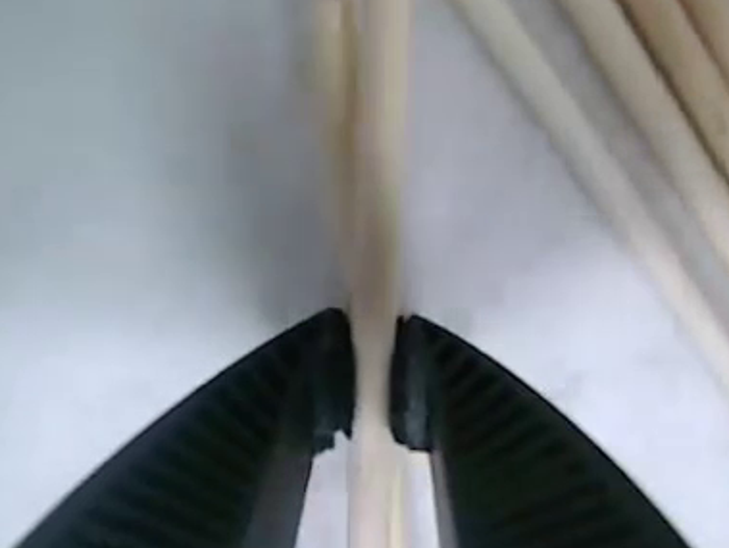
[request] What distance separates the surface at 104,104 from the camera?
A) 230 mm
B) 874 mm
C) 118 mm
D) 449 mm
[reply] C)
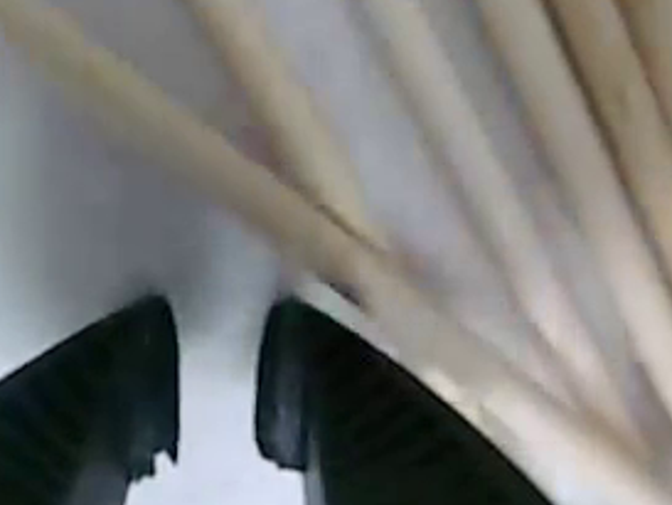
[request] What distance separates the surface at 589,333 from the camera?
A) 88 mm
B) 135 mm
[reply] B)
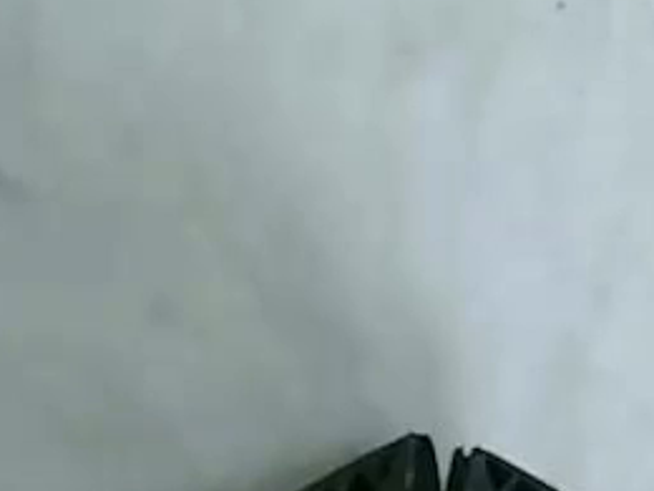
[request] What distance separates the surface at 74,159 from the camera?
A) 124 mm
B) 80 mm
[reply] A)
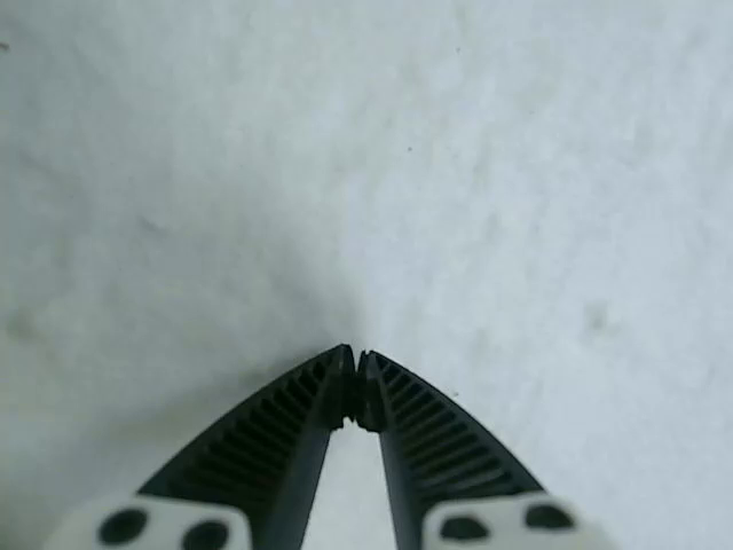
[request] What distance separates the surface at 381,244 from the camera?
A) 130 mm
B) 234 mm
C) 72 mm
D) 421 mm
[reply] A)
